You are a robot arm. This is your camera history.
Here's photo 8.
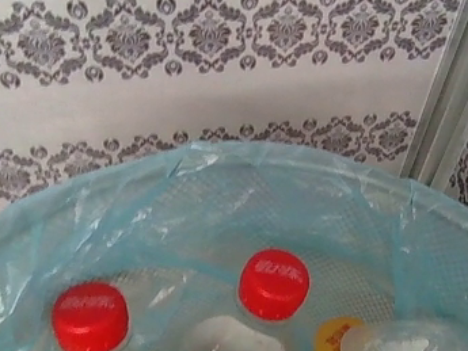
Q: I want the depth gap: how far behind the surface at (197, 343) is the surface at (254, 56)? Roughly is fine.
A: The surface at (254, 56) is farther from the camera than the surface at (197, 343) by 159 millimeters.
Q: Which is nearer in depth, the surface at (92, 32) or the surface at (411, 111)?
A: Comparing the surface at (92, 32) and the surface at (411, 111), the smaller distance from the camera belongs to the surface at (92, 32).
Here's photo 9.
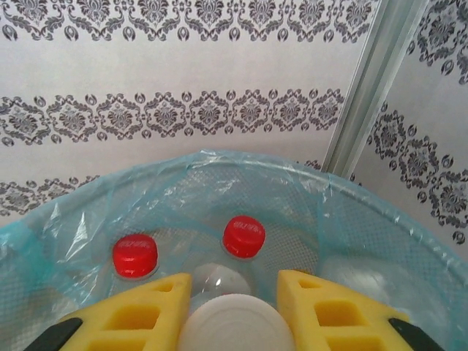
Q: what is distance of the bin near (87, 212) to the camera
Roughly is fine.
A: In camera coordinates, the bin near (87, 212) has a depth of 171 millimeters.
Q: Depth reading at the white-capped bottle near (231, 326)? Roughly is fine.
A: The z-distance from the camera to the white-capped bottle near (231, 326) is 69 millimeters.
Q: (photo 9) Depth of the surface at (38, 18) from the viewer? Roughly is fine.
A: In camera coordinates, the surface at (38, 18) has a depth of 293 millimeters.
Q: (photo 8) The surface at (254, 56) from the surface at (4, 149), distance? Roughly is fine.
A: The surface at (254, 56) and the surface at (4, 149) sit about 222 millimeters from each other.
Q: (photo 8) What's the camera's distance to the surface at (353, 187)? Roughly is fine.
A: Measured from the camera, the surface at (353, 187) is 218 millimeters away.
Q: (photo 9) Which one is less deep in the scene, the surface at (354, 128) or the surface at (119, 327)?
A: When the surface at (354, 128) and the surface at (119, 327) are compared by distance to the camera, the closer is the surface at (119, 327).
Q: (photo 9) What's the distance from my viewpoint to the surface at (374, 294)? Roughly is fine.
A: Along the camera's viewing axis, the surface at (374, 294) is 184 millimeters out.
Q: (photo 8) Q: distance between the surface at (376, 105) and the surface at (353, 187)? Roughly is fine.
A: The Euclidean distance from the surface at (376, 105) to the surface at (353, 187) measures 295 millimeters.
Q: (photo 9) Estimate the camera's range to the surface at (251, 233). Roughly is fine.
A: Along the camera's viewing axis, the surface at (251, 233) is 211 millimeters out.
